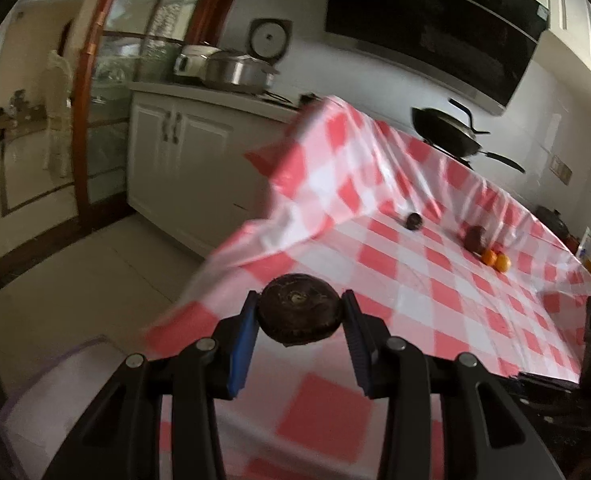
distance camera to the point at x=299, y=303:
107 millimetres
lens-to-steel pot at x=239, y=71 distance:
826 millimetres
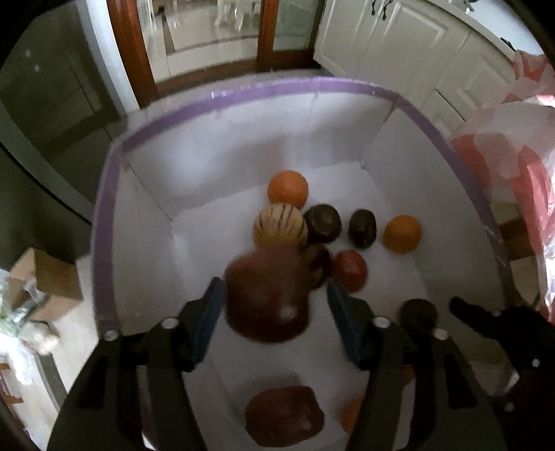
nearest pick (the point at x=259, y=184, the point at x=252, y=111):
the point at x=252, y=111
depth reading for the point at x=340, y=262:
167 millimetres
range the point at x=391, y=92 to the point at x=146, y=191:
224 millimetres
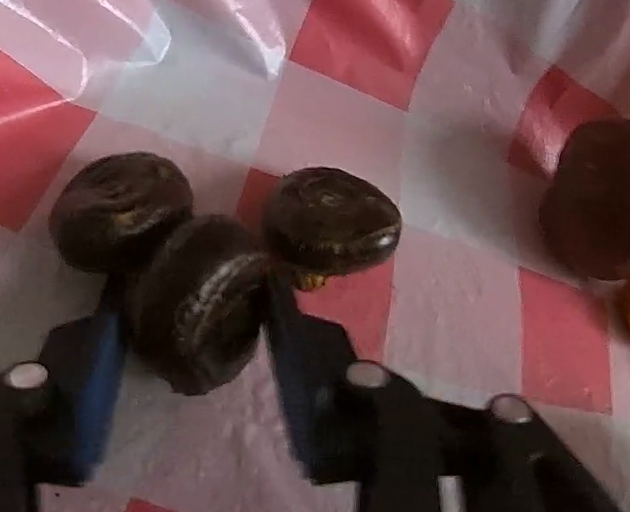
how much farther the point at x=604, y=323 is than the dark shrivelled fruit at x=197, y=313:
92 millimetres
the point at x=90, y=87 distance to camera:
150 millimetres
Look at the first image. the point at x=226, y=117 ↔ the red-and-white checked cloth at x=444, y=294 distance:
766 millimetres
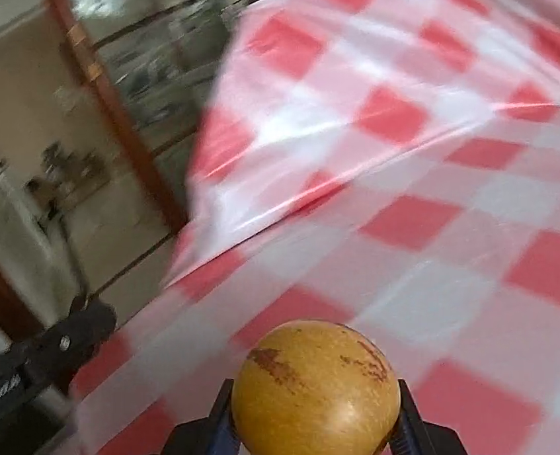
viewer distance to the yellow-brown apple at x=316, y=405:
86 millimetres
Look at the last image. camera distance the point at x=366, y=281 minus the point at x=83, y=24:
-1043 millimetres
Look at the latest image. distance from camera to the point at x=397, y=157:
345 millimetres
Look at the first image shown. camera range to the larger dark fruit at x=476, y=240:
460 millimetres
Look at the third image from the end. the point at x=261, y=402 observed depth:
116 millimetres
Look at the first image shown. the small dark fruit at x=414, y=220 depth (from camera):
451 millimetres
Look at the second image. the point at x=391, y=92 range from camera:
139 millimetres
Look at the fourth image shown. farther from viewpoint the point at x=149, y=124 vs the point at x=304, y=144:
the point at x=149, y=124
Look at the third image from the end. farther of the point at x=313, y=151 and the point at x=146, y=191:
the point at x=313, y=151
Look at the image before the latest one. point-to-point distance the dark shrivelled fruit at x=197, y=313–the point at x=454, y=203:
125 millimetres
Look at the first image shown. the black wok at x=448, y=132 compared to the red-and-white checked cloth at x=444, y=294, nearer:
the red-and-white checked cloth
